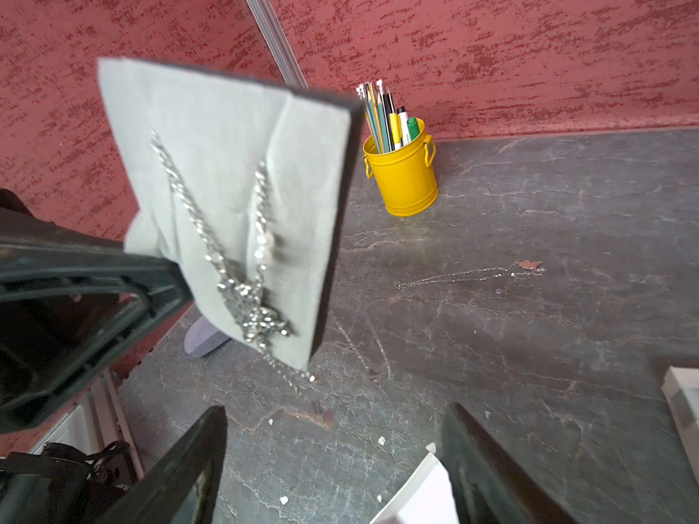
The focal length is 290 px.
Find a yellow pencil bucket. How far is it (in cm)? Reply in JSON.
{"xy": [403, 170], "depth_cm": 43.9}
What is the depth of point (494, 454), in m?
0.072
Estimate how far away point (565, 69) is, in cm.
42.3
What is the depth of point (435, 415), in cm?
29.1
